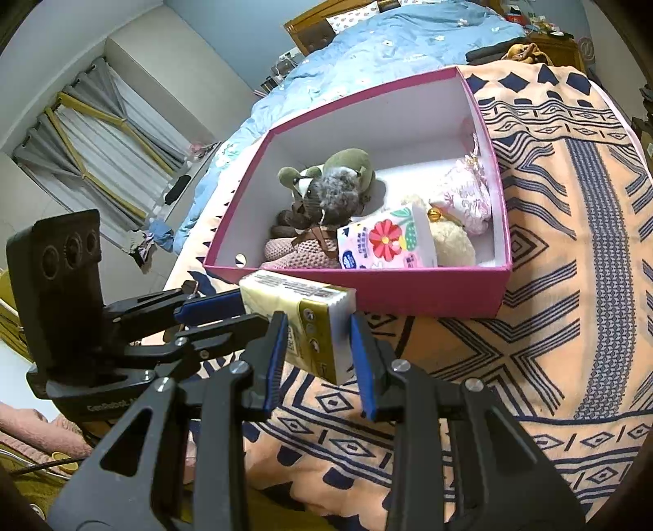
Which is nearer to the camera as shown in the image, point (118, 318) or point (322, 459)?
point (118, 318)

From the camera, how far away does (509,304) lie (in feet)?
0.550

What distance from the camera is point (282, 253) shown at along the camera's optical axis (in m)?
0.318

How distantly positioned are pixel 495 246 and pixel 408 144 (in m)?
0.201

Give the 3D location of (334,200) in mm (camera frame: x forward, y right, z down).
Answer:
(229, 16, -52)

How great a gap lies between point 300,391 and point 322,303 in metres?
0.179

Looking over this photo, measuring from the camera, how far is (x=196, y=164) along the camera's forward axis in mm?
2299

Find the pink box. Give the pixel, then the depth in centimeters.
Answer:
(408, 291), 15.9 centimeters

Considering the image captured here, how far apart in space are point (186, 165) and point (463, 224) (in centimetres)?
282.5

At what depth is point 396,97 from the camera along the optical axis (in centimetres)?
24.9

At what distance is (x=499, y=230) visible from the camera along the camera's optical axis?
13.5 centimetres

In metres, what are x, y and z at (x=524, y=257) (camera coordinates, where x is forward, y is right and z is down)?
(0.173, 0.191, 0.000)

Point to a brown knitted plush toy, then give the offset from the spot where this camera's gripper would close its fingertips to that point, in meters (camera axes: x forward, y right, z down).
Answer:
(327, 199), offset (0.103, 0.009, -0.090)

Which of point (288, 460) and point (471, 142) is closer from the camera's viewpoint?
point (288, 460)

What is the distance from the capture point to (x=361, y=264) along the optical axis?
0.183 meters

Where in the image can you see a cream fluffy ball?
[453, 243]

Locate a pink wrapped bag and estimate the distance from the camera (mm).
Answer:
[465,199], 182 mm

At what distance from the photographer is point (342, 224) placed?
10.02 inches

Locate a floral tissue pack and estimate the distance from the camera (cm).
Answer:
(387,243), 16.3 cm

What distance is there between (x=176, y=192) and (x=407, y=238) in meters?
2.523

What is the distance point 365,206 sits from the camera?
1.017ft

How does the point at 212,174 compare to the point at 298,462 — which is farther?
the point at 212,174
